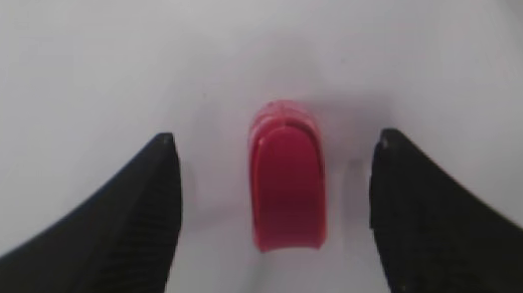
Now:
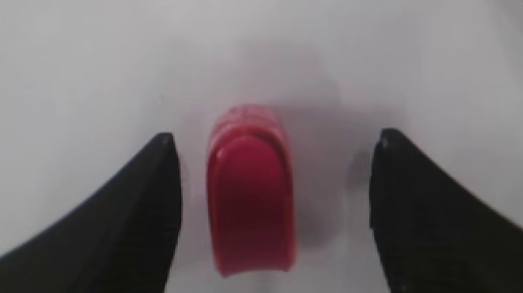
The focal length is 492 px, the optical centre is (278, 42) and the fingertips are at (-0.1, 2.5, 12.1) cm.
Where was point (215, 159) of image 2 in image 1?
[257, 146]
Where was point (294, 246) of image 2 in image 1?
[326, 225]
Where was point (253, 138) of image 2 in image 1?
[291, 129]
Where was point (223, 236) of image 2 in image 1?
[263, 215]
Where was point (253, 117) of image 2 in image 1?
[290, 111]
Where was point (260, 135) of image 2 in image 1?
[297, 125]
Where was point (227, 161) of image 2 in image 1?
[268, 147]
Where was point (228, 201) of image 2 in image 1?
[268, 183]
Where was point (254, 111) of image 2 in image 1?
[290, 106]
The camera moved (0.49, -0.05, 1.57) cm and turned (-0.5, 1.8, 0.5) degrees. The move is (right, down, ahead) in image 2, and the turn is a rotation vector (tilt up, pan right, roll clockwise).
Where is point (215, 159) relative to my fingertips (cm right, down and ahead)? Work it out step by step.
Match in image 1: (257, 146)
Lens distortion: small
Without the rotation = (257, 146) rotated by (0.5, -1.8, -0.5) degrees = (242, 142)
Shift in x = 242 - 215 = 27 px
Pixels from centre = 242 - 278 = -36 px
Depth = (focal length * move right - pixels from centre * move ahead) / shift = (492 * 0.49 - (-36) * 1.57) / 27 = (241.08 - (-56.52)) / 27 = 297.6 / 27 = 11.0 cm
Right of the camera = (x - centre x) * depth / focal length = (215 - 278) * 11.0 / 492 = -1.4 cm
Down from the camera = (y - centre y) * depth / focal length = (159 - 42) * 11.0 / 492 = 2.6 cm
From the fingertips = (right, down, depth) - fingertips = (-1.4, 2.6, 11.0) - (-0.1, 2.5, 12.1) = (-1.3, 0.1, -1.1) cm
Would the fingertips close on that exact spot? yes
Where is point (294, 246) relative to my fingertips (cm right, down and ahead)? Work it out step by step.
Match in image 1: (326, 225)
Lens distortion: small
Without the rotation = (326, 225) rotated by (0.5, -1.8, -0.5) degrees = (312, 219)
Shift in y = 219 - 246 = -27 px
Pixels from centre = 219 - 42 = 177 px
Depth = (focal length * move down - pixels from centre * move ahead) / shift = (492 * (-0.05) - 177 * 1.57) / (-27) = (-24.6 - 277.89) / (-27) = -302.49 / (-27) = 11.2 cm
Right of the camera = (x - centre x) * depth / focal length = (294 - 278) * 11.2 / 492 = 0.4 cm
Down from the camera = (y - centre y) * depth / focal length = (246 - 42) * 11.2 / 492 = 4.6 cm
From the fingertips = (right, down, depth) - fingertips = (0.4, 4.6, 11.2) - (-0.1, 2.5, 12.1) = (0.5, 2.1, -0.9) cm
Would the fingertips close on that exact spot? maybe
